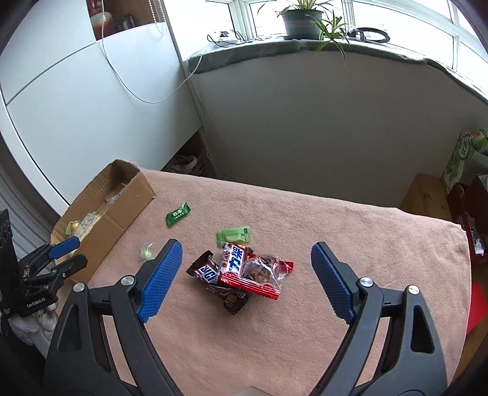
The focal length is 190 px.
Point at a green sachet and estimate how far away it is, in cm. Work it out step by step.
Location: (241, 234)
Edge pixels: (216, 238), (250, 234)
Span in the image = √((250 - 216)² + (238 - 234)²) = 34 px
Physical span ≈ 4.7 cm
Distance from the camera = focal length × physical span / span in the image = 190 × 4.7 / 34 = 26.3 cm
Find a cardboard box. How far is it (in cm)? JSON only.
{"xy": [121, 176], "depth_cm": 39.9}
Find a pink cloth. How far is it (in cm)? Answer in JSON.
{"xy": [278, 347], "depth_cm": 14.4}
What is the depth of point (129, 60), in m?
0.390
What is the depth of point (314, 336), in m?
0.144
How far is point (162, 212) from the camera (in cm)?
30.6
